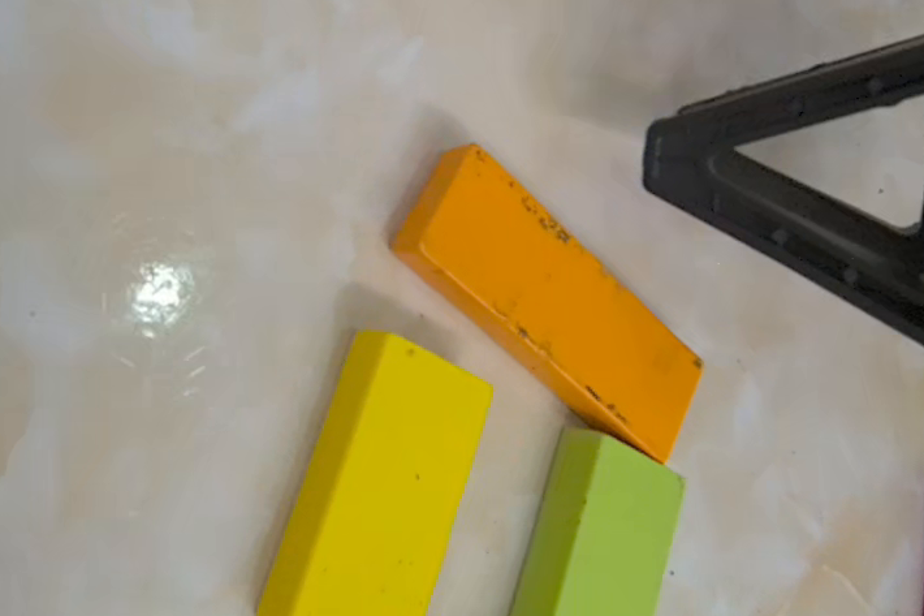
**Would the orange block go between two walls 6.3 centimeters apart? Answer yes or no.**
yes

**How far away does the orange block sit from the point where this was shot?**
The orange block lies at roughly 19.4 centimeters from the camera.

